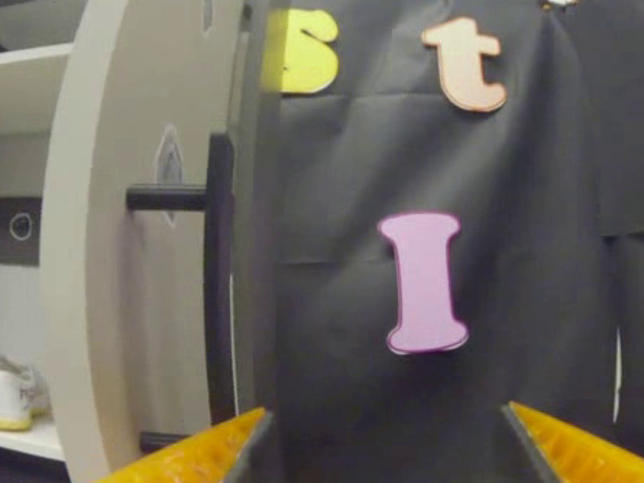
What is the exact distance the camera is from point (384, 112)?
95.5cm

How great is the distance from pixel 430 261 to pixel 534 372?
35.6 centimetres

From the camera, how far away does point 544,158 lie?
0.93 m

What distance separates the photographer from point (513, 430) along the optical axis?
12.2 centimetres

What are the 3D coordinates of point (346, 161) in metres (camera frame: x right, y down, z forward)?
(0.049, -0.188, 0.943)

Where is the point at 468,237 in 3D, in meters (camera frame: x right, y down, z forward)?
(0.295, -0.008, 0.908)

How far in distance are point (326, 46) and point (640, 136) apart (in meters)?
0.72

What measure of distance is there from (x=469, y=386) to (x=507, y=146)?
0.58m

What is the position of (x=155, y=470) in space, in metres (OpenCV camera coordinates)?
(-0.047, 0.069, 0.105)

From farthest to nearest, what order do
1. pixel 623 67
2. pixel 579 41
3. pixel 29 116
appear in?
pixel 579 41 → pixel 623 67 → pixel 29 116

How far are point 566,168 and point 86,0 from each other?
995mm

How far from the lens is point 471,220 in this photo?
912mm

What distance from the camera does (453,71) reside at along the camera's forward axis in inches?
37.85

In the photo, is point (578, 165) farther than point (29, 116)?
Yes

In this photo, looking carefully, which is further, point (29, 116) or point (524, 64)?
point (524, 64)

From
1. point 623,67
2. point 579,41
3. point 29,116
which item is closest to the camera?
point 29,116

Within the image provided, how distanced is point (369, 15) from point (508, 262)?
0.73m

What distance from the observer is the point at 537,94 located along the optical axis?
0.95 metres

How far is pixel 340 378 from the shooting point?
881 millimetres

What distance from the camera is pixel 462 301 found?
0.90 metres

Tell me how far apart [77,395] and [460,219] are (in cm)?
87.9

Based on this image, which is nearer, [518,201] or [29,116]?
[29,116]

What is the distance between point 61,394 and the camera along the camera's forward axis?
114mm
